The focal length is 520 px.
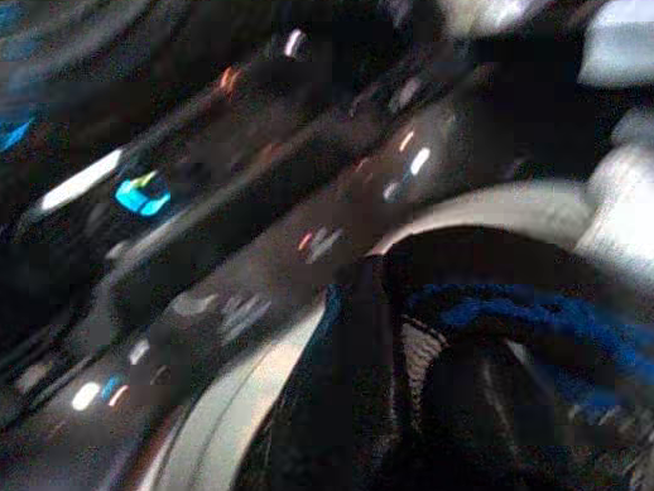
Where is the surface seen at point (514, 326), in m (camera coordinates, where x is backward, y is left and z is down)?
(-0.066, -0.024, 0.010)

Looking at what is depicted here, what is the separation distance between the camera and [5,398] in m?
0.377

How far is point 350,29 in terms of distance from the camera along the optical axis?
40.8cm

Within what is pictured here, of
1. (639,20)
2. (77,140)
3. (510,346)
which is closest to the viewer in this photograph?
(510,346)

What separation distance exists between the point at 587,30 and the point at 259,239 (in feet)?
0.904

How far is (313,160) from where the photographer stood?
1.375 feet

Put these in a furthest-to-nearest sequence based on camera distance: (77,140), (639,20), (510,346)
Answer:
(77,140) → (639,20) → (510,346)

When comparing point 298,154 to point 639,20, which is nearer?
point 639,20

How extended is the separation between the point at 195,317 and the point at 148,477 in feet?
0.390

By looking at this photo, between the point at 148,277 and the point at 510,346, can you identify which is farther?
the point at 148,277

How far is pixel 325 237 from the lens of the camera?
0.422 m

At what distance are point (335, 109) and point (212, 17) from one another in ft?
0.381

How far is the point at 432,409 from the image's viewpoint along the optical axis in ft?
0.213

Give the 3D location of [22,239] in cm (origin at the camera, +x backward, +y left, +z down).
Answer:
(-38.1, 21.8, -0.5)

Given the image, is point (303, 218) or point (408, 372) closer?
point (408, 372)

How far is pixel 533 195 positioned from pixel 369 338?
0.380m

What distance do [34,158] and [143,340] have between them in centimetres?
15.4

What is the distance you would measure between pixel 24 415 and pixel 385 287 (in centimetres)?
39.0

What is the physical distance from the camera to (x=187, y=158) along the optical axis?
406 millimetres

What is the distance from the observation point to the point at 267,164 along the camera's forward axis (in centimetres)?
41.1

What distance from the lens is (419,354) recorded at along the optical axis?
0.224 ft

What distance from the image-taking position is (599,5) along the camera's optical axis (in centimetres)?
29.2

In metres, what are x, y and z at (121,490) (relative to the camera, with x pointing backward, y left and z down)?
(-0.376, 0.143, 0.171)
